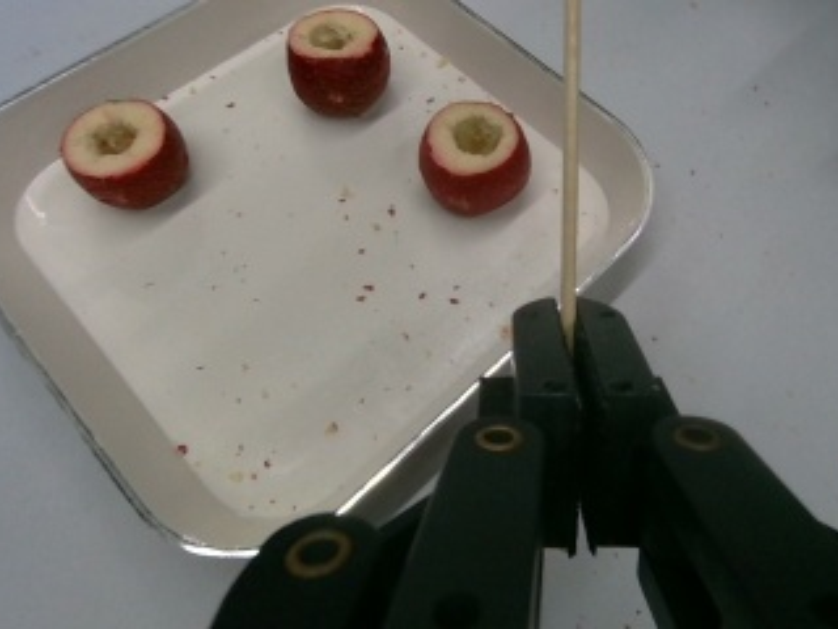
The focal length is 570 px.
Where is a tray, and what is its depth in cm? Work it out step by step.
Position in the image: (260, 331)
Edges: (62, 395), (548, 71)
Apparent span = √((548 - 62)² + (395 - 71)²) = 584 px
Real span ≈ 15.1 cm
Distance from the camera = focal length × real span / apparent span = 570 × 15.1 / 584 = 14.7 cm
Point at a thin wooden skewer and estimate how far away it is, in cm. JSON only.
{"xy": [569, 328], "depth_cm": 9.4}
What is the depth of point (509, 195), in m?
0.158
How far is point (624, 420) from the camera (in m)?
0.074
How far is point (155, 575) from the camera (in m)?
0.128
